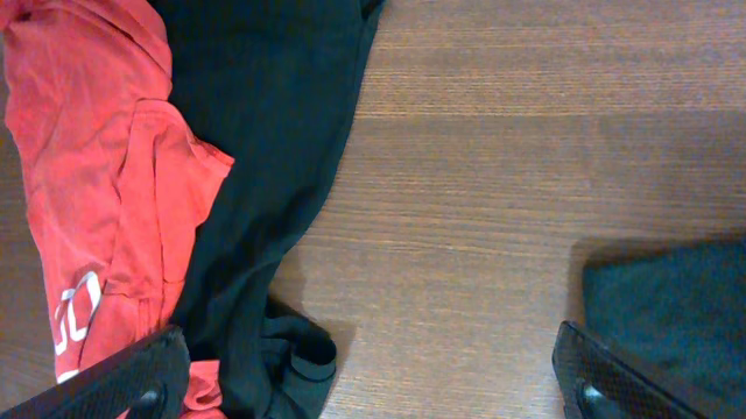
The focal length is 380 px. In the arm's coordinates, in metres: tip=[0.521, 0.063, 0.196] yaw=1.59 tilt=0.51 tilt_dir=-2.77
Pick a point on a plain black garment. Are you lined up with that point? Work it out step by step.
Plain black garment: pixel (271, 54)
Going straight down, the gripper lands at: (421, 259)
Error right in the picture ≈ -0.116 m
Error up in the picture ≈ 0.158 m
Picture right, in the arm's axes = (cos(yaw), sin(yaw)) = (cos(1.59), sin(1.59)) = (-0.019, 1.000)
Picture up, in the arm's axes = (-sin(yaw), cos(yaw)) = (-1.000, -0.019)
Move = error right · picture right + error up · picture up = -0.116 · (-0.019, 1.000) + 0.158 · (-1.000, -0.019) = (-0.156, -0.119) m
Goal = tip + move = (0.521, 0.063) + (-0.156, -0.119) = (0.365, -0.056) m
Distance to move = √((-0.156)² + (-0.119)²) = 0.196 m
Lined up (within 0.02 m)? 0.196 ≥ 0.02, so no
